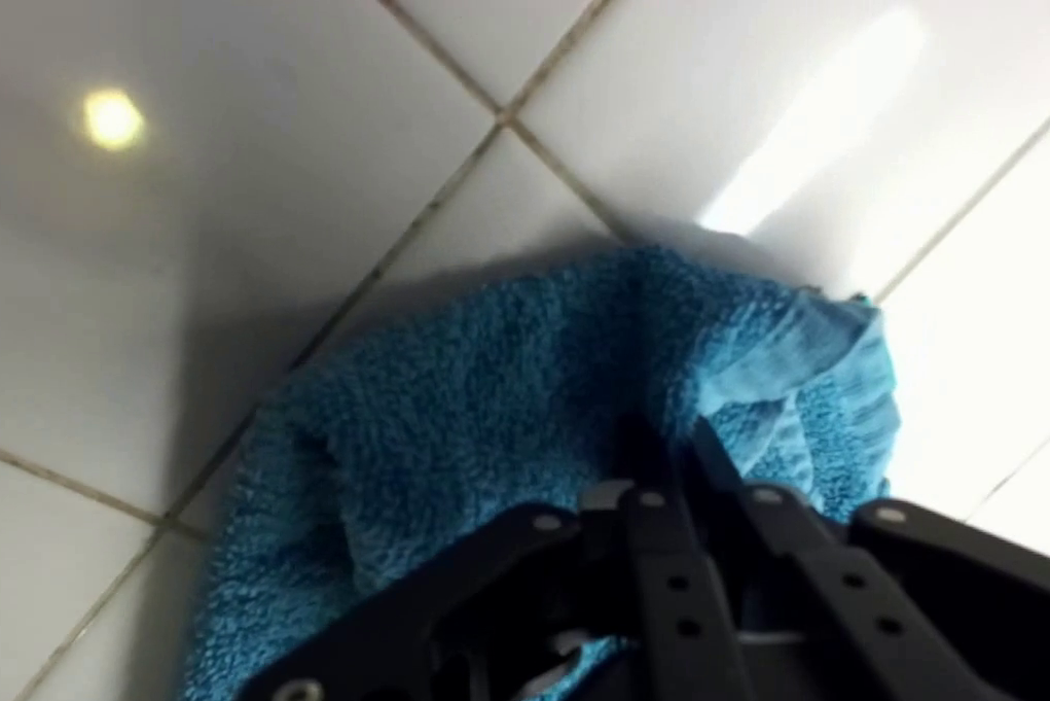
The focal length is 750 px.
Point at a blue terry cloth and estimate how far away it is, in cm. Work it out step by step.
Pixel: (442, 425)
Opposite edges: (209, 567), (881, 325)
Apparent size = √((881 − 209)² + (567 − 325)²) = 714 px
Real size ≈ 15.8 cm
Depth = focal length × real size / apparent size = 750 × 15.8 / 714 = 16.6 cm
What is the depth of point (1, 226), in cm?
12.7
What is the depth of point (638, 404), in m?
0.159
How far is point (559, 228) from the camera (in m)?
0.162
